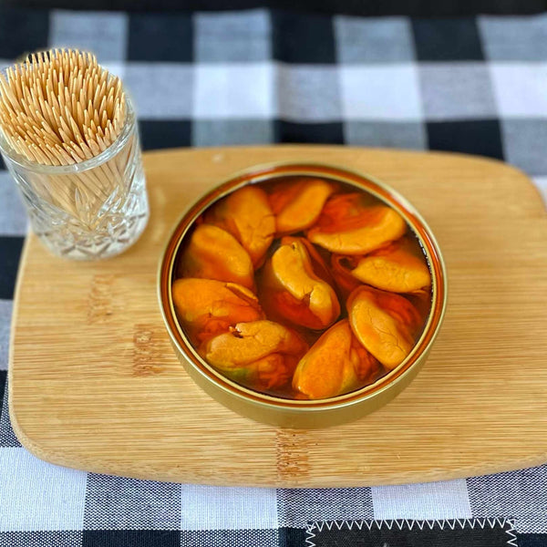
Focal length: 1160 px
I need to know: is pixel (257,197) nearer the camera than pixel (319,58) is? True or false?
True

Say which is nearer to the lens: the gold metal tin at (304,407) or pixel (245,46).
The gold metal tin at (304,407)

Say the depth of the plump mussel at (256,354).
38.2 cm

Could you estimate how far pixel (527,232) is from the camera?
43.9 cm

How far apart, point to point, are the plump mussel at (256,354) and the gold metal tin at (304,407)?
2.4 cm

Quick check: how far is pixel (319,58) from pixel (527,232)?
15.4 cm

